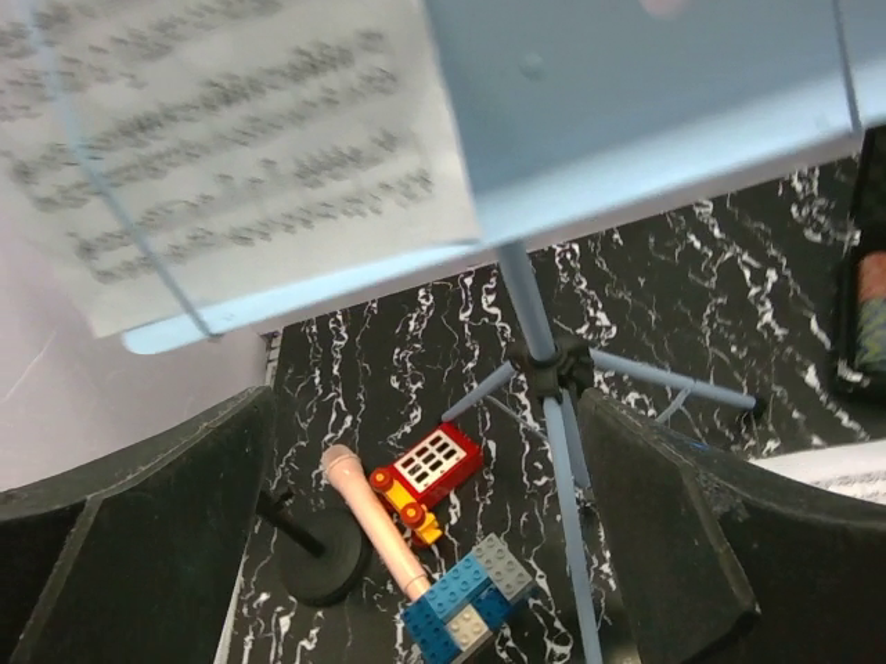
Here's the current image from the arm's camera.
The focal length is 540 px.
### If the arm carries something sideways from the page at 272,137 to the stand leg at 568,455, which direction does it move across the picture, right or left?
right

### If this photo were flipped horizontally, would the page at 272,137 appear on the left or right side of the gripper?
right

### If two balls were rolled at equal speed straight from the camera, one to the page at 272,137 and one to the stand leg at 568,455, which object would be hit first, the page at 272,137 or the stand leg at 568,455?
the page

